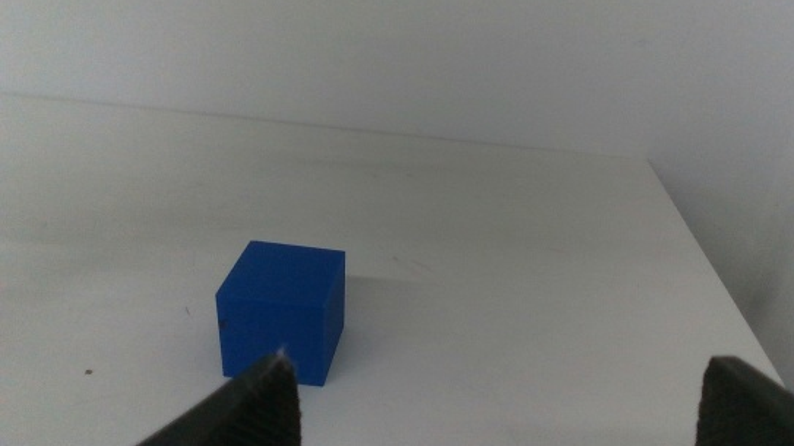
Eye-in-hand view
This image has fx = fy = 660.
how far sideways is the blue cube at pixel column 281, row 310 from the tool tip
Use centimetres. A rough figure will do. Looks like 10 centimetres left.
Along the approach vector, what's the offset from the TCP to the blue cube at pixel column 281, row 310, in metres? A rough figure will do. 0.18 metres ahead.
